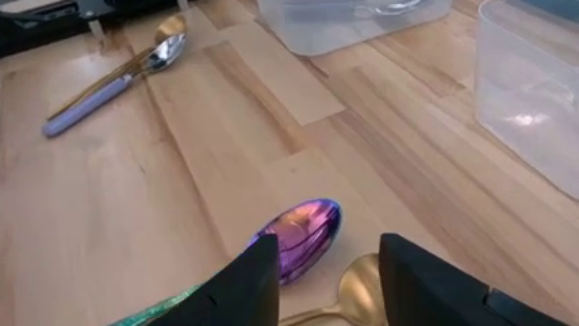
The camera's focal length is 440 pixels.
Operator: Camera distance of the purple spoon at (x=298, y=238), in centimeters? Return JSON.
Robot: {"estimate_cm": 23.5}
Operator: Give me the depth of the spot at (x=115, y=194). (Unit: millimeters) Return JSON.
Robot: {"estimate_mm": 316}
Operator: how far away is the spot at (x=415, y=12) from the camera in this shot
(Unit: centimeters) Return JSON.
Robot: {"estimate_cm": 43.7}
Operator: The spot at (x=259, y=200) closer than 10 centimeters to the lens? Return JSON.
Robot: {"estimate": false}
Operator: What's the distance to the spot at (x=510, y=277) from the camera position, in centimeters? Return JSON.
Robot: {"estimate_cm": 23.1}
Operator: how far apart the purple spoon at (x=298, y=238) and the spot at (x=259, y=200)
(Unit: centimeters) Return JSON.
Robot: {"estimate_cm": 6.6}
